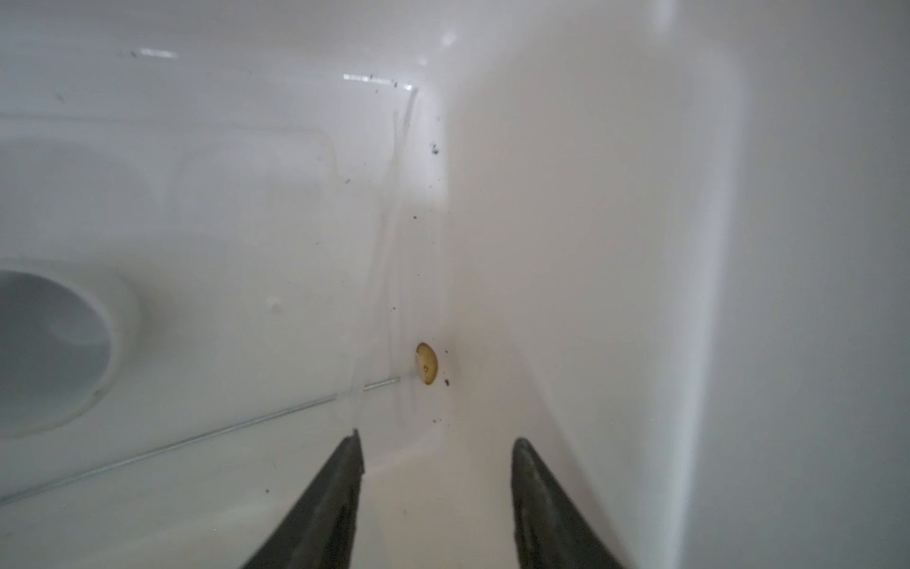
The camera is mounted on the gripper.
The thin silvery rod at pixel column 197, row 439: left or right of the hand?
left
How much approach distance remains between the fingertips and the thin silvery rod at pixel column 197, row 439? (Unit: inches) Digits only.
1.2
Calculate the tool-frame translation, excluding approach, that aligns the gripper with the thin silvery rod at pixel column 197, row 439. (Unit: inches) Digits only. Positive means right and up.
(-4.0, -1.3)
